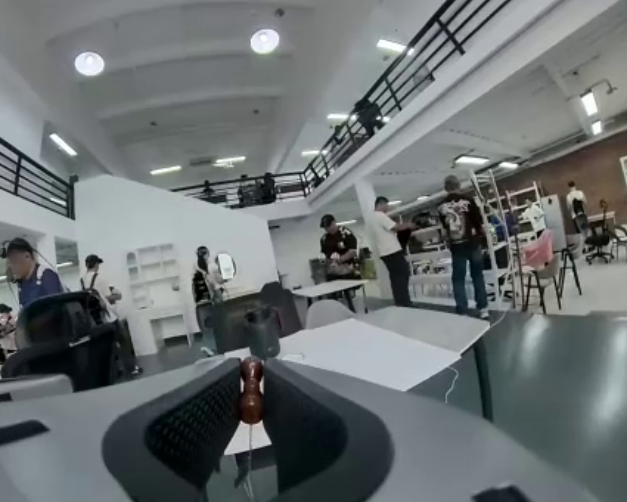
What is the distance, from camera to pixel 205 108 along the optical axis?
15.670 feet

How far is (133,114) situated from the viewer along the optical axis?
3.900m

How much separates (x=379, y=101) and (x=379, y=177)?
54.60 inches

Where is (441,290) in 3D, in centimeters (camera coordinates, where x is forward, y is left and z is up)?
(384.2, -228.2, -66.3)

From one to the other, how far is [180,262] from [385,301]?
12.163ft

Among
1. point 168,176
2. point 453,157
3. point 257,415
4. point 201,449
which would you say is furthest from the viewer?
point 168,176

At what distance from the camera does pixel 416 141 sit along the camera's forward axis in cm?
270.7

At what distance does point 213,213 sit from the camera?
3701mm

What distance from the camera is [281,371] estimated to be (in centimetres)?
9.0

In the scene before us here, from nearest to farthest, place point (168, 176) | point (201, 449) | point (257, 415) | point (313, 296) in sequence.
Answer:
1. point (201, 449)
2. point (257, 415)
3. point (313, 296)
4. point (168, 176)

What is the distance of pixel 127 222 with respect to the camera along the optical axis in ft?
9.922

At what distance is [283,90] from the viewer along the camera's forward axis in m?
5.153

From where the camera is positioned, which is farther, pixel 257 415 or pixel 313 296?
pixel 313 296

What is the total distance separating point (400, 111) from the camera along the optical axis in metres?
2.652

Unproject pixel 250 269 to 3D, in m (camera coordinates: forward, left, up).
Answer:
(3.855, 1.120, -0.331)

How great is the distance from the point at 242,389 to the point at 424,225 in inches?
136.56

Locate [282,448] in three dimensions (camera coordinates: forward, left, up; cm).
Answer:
(7.8, 0.9, -8.6)

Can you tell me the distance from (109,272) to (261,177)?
4151 mm

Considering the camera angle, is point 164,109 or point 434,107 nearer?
point 434,107

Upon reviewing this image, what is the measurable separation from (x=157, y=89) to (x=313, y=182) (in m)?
4.434

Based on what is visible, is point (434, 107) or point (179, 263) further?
point (179, 263)

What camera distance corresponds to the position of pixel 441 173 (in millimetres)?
4660

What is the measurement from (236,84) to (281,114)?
5.148 ft
